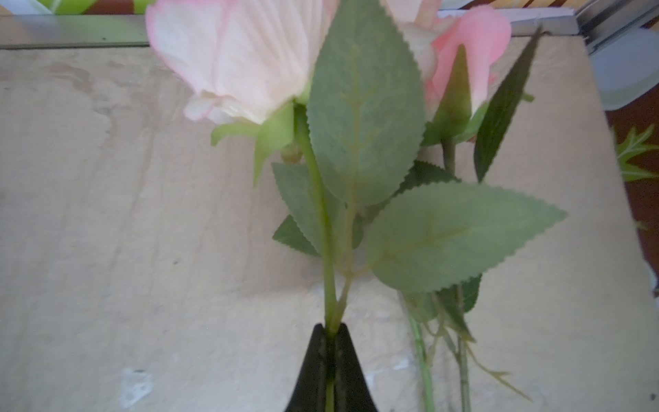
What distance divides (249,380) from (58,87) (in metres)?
0.191

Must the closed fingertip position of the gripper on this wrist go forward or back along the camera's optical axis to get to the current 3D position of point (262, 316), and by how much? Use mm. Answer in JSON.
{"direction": "forward", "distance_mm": 36}

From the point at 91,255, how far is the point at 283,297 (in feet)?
0.346

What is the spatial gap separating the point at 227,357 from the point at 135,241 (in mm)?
79

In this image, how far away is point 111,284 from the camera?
0.124 meters

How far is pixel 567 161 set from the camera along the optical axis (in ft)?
0.566

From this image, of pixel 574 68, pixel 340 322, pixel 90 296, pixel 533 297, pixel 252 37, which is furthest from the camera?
pixel 574 68

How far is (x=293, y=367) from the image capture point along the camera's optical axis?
0.426ft

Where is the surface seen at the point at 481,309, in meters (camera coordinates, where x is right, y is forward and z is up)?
(0.098, 0.148, -0.062)

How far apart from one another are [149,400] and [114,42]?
0.195m

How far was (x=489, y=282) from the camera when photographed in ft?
0.497

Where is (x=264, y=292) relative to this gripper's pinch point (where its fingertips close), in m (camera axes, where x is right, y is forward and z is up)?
(-0.037, 0.038, 0.004)

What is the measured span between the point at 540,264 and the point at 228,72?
0.212 m

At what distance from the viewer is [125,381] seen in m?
0.120

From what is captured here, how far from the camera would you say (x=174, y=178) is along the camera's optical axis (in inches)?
5.33

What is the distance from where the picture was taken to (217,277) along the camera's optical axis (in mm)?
131

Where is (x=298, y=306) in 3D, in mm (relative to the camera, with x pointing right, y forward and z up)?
(-17, 134, -55)

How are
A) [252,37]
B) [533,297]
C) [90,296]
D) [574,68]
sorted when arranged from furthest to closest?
[574,68] → [533,297] → [90,296] → [252,37]

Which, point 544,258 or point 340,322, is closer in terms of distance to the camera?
point 340,322

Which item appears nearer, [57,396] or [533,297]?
[57,396]

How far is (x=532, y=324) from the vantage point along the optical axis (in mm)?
152

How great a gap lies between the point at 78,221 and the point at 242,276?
0.093 m

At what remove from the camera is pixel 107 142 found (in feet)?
0.437

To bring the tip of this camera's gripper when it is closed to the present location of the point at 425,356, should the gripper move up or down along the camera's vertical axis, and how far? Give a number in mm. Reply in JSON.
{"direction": "down", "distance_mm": 34}

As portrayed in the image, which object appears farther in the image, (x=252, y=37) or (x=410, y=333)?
(x=410, y=333)

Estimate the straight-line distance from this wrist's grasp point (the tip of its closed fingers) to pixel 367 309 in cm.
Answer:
5.0

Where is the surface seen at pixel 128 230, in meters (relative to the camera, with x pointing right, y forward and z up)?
(-0.112, 0.129, -0.013)
